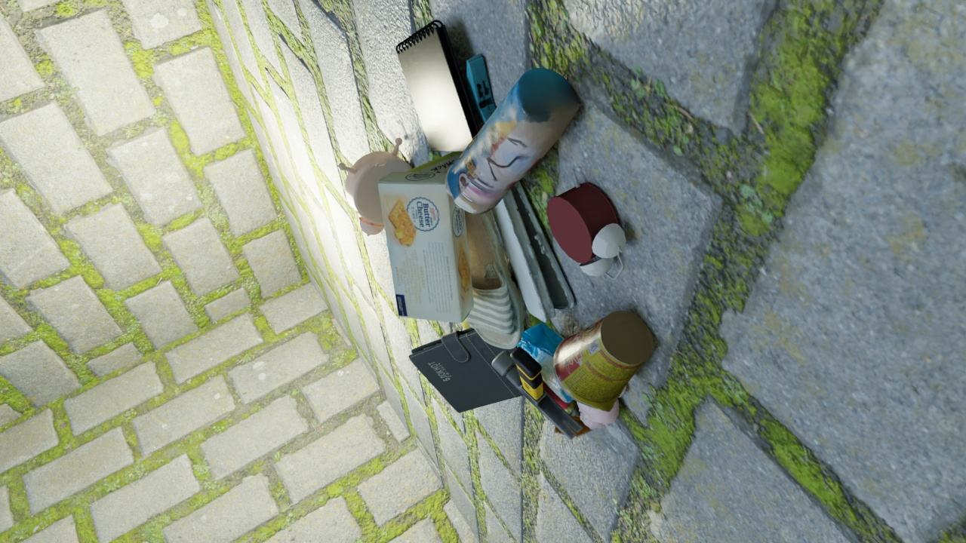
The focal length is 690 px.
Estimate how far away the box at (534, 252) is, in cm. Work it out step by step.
Edges: (503, 197), (553, 315)
Physical span: about 17.9 cm
Span in the image = sqrt((553 - 503)^2 + (315 - 197)^2) = 128 px
Depth = focal length * physical span / span in the image = 690 * 17.9 / 128 = 96.5 cm
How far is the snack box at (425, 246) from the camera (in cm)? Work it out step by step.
Edges: (417, 171), (440, 322)
Physical span: about 21.5 cm
Span in the image = sqrt((440 - 417)^2 + (322 - 171)^2) = 153 px
Depth = focal length * physical span / span in the image = 690 * 21.5 / 153 = 97.0 cm
